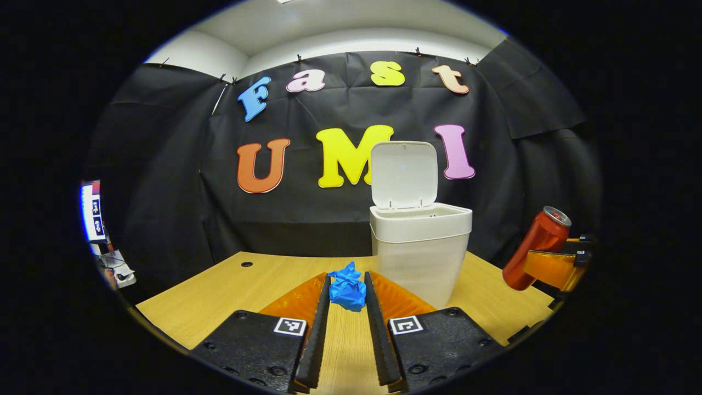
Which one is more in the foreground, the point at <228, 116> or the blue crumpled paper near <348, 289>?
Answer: The blue crumpled paper near <348, 289> is closest.
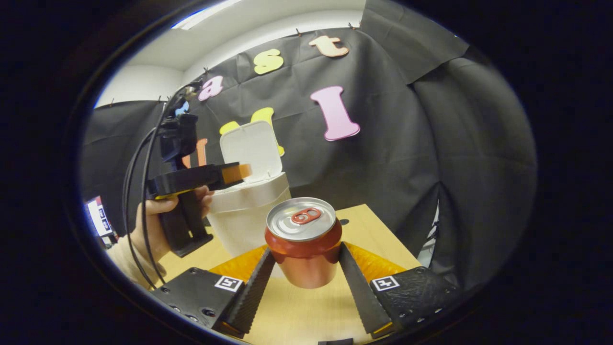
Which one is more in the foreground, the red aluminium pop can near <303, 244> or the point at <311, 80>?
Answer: The red aluminium pop can near <303, 244> is closest.
